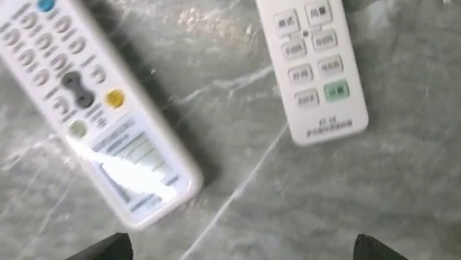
What's the horizontal offset of the remote control at <37, 22> from the tool tip in this view? Answer in centimeters. Measured left/right from the fingertips, the remote control at <37, 22> sits 9.7 centimeters to the left.
Moving forward 20 centimeters along where it's aimed, does the hand stay short of the remote control at <37, 22>? nope
